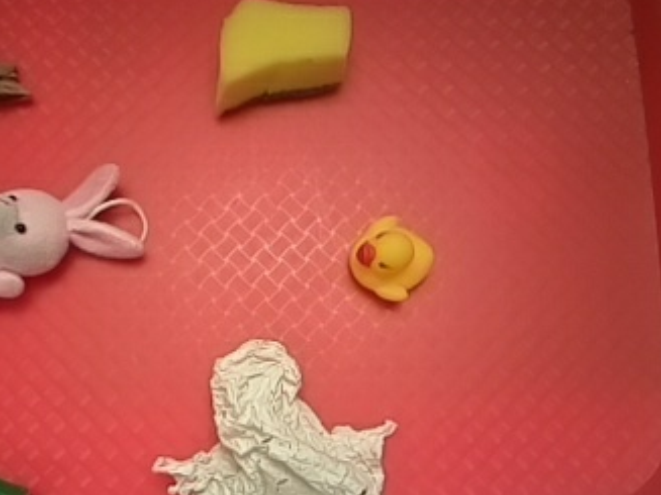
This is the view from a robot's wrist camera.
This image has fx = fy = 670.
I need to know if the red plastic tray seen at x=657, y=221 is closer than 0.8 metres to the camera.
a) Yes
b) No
a
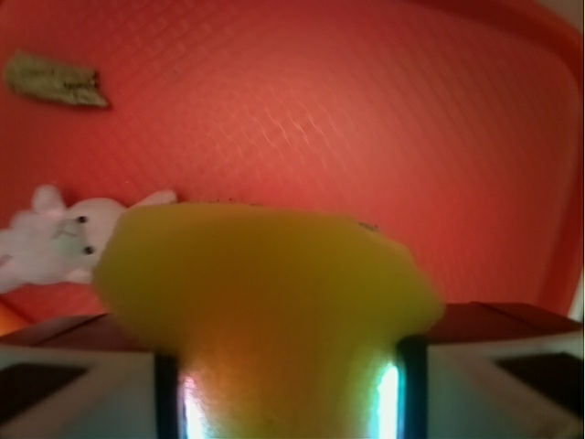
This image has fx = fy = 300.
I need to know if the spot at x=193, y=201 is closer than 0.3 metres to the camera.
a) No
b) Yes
b
